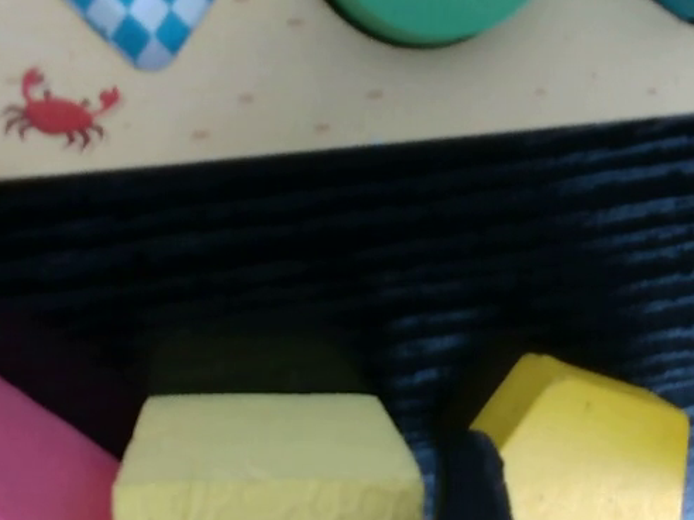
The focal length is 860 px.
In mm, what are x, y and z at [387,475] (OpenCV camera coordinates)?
(5, 25, 101)

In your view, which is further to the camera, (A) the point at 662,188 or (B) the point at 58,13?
(A) the point at 662,188

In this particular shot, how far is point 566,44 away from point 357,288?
0.149ft

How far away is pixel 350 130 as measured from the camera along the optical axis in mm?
121

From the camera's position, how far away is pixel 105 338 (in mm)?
121

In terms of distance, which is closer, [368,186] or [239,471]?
[239,471]

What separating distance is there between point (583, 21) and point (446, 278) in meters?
0.041

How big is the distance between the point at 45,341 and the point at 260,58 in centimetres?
4.9

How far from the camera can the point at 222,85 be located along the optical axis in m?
0.117

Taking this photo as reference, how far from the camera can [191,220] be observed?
121 mm

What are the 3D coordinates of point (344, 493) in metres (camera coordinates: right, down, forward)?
(0.000, 0.027, 0.099)

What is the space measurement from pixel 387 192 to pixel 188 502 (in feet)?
0.172

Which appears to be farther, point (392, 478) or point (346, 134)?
point (346, 134)

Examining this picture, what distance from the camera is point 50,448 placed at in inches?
4.43

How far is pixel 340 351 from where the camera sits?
0.128m

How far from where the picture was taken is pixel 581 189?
5.13 inches

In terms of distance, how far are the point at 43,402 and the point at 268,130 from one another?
5.0 centimetres

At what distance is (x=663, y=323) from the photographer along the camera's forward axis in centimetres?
13.7

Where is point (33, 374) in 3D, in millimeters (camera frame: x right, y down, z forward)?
(-44, 16, 120)

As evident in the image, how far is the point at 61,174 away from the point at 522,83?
0.065m

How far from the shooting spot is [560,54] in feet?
0.401
